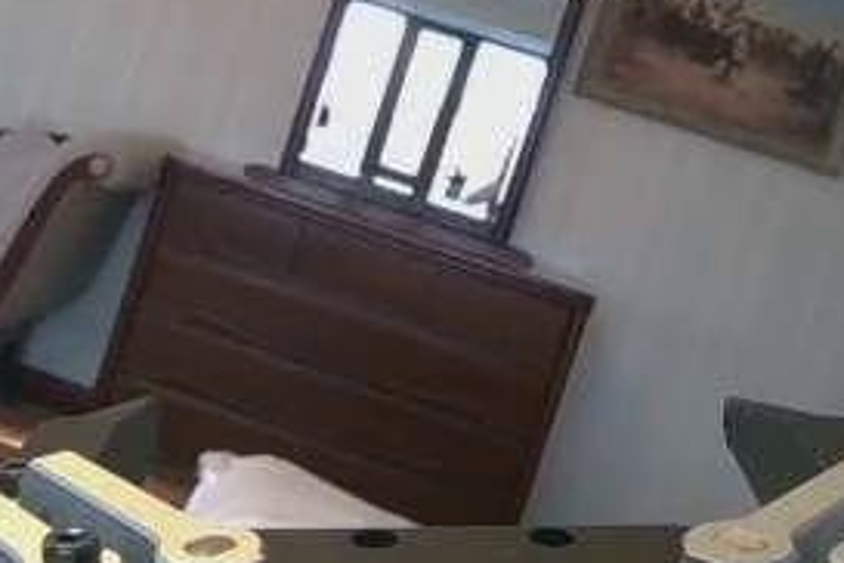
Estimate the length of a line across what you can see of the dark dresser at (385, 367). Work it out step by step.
Actual size ≈ 111.5 cm
Edges: (131, 290), (551, 418)
Size in pixels = √((551 − 131)² + (418 − 290)²) = 439 px
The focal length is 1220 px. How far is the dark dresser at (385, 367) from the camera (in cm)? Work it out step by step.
Depth = focal length × actual size ÷ size in pixels = 1220 × 111.5 ÷ 439 = 309.9 cm
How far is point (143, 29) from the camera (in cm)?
360.2
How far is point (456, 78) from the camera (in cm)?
351.4
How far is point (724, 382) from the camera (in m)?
3.454
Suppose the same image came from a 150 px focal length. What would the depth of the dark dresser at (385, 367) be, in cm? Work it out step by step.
Depth = focal length × actual size ÷ size in pixels = 150 × 111.5 ÷ 439 = 38.1 cm
